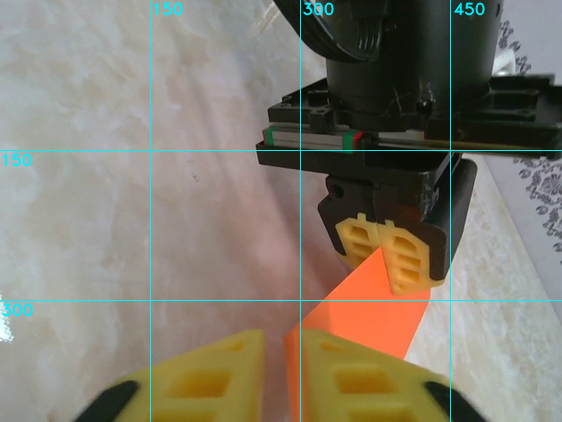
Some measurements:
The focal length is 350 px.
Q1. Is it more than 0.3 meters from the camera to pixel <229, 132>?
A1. No.

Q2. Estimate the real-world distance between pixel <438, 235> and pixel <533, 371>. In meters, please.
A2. 0.445

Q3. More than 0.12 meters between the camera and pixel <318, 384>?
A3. No.

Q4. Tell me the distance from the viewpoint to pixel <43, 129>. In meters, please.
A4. 0.146

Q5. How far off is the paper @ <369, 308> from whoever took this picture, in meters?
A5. 0.131

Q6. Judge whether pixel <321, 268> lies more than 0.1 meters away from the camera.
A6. Yes.

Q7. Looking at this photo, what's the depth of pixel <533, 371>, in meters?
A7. 0.422

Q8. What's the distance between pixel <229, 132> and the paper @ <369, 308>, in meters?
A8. 0.139

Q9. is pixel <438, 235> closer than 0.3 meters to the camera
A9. Yes.

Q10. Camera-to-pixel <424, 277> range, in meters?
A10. 0.129

